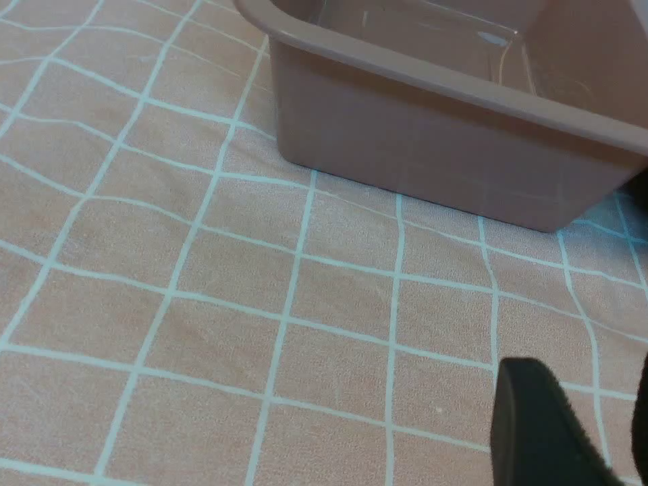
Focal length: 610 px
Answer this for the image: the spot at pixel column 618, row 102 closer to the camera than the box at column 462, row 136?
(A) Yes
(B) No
B
